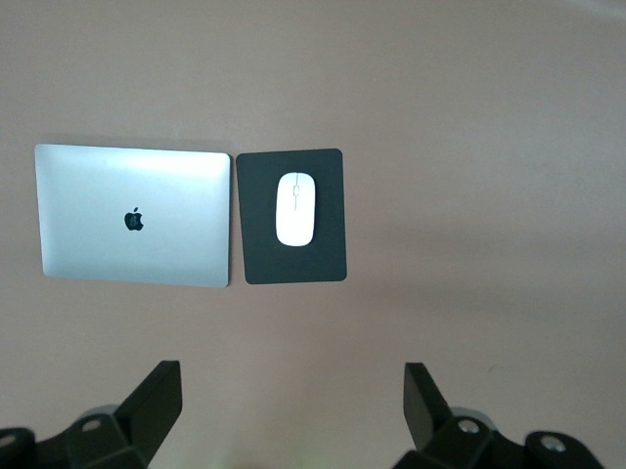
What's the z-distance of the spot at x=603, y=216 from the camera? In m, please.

0.590 m

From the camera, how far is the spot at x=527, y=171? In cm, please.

58.0 cm

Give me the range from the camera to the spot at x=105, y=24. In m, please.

0.553 m

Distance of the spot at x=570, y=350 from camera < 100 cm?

yes

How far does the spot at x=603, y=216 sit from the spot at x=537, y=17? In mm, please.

318 mm

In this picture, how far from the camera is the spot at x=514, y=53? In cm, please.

55.3 cm

